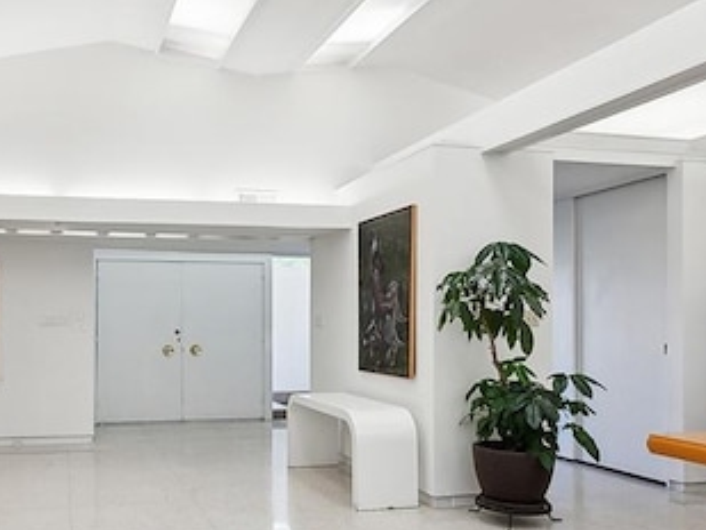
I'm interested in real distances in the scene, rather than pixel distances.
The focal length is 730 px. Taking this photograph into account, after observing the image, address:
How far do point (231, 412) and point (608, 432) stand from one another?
204 inches

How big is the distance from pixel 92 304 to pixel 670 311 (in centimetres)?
575

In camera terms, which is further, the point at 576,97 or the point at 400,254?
the point at 400,254

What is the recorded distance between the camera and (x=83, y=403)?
26.0ft

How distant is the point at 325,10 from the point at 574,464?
499 centimetres

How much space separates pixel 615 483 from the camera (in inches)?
271

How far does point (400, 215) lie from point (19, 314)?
14.6 ft

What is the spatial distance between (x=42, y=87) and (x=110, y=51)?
748 mm

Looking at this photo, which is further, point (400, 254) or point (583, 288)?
point (583, 288)

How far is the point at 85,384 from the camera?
793 centimetres

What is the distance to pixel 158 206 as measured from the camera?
6.70 metres

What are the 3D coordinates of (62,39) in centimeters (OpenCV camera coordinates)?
(-267, -207, 654)

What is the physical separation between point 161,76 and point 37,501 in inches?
163

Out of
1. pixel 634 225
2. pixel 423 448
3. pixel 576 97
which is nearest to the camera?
pixel 576 97

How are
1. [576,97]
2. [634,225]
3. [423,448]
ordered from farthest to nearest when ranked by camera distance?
[634,225] > [423,448] > [576,97]

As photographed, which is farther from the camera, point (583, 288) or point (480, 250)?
point (583, 288)

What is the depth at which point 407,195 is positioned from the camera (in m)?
6.20

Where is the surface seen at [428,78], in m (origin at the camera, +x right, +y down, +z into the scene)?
(0.71, -1.86, 7.79)

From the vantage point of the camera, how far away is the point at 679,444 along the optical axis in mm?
3937

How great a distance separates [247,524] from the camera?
4.97 meters

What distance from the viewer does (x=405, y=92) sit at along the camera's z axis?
7.78 metres

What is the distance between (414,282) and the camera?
5.92 meters

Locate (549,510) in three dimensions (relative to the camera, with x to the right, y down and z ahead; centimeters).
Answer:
(130, 167, 514)
